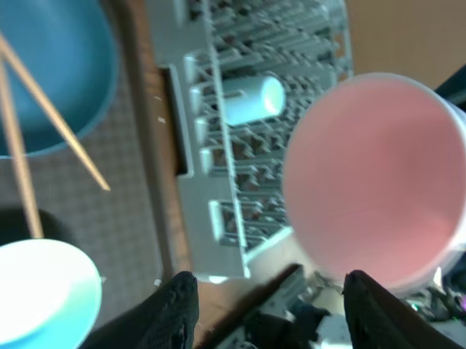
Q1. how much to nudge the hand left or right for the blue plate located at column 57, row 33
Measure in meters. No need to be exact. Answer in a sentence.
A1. Laterally, the blue plate located at column 57, row 33 lies away from the gripper tips by 0.21 meters left.

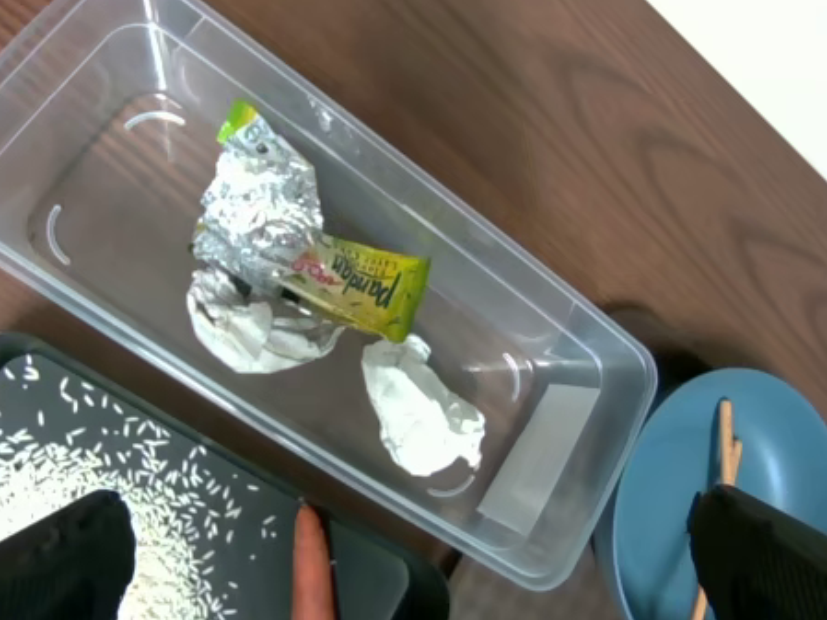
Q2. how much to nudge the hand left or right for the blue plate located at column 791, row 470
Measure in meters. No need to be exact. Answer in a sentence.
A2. Laterally, the blue plate located at column 791, row 470 lies away from the gripper tips by 0.28 meters right.

